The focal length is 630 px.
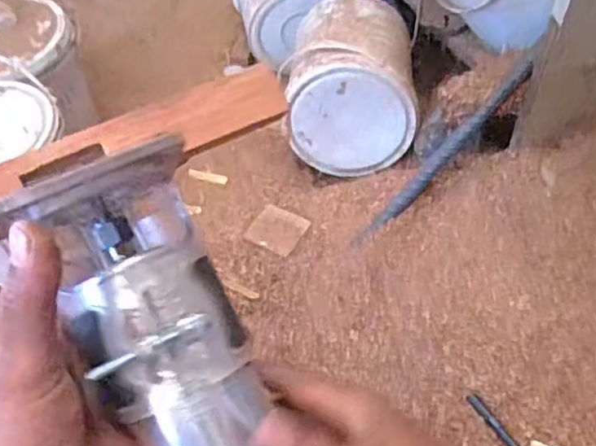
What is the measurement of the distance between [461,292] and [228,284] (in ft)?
0.984

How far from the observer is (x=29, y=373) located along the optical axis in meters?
0.237

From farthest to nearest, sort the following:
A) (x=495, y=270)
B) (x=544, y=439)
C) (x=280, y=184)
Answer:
(x=280, y=184), (x=495, y=270), (x=544, y=439)

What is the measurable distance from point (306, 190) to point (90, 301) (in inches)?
26.26

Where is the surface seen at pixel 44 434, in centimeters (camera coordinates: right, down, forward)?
(-9.6, 8.0, 24.4)

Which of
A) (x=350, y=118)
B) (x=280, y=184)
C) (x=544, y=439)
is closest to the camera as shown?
(x=544, y=439)

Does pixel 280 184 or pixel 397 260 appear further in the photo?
pixel 280 184

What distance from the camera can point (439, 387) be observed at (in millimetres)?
698

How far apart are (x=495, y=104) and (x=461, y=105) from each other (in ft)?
0.132

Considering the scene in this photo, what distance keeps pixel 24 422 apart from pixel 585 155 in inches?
27.38

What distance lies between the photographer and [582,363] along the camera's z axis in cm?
67.7

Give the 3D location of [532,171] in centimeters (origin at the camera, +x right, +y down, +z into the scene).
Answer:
(29.1, -6.4, 76.5)

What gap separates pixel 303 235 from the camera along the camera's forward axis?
2.831 feet

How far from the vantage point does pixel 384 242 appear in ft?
2.569

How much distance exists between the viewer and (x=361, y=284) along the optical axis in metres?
0.773

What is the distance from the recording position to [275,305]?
0.805 metres

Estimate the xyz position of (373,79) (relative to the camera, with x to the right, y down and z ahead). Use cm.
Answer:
(9.7, -18.4, 80.6)

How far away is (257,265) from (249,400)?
1.772ft

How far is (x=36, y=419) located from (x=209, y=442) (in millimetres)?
81

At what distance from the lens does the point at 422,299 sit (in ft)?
2.435

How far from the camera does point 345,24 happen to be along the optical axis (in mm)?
881

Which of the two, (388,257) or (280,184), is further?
(280,184)

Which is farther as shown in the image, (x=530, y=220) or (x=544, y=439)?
(x=530, y=220)
